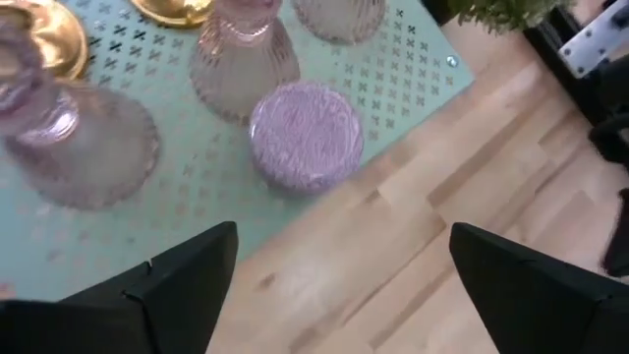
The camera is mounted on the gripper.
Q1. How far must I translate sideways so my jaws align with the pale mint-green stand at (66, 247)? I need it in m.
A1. left: 0.147

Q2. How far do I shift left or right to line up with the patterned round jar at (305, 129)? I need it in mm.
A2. left: 17

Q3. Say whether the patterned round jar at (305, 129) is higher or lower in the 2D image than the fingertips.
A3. higher

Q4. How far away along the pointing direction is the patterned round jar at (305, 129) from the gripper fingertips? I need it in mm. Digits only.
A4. 66

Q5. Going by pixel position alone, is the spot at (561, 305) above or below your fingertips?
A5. below

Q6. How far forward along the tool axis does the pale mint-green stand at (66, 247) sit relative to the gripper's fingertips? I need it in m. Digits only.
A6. 0.052

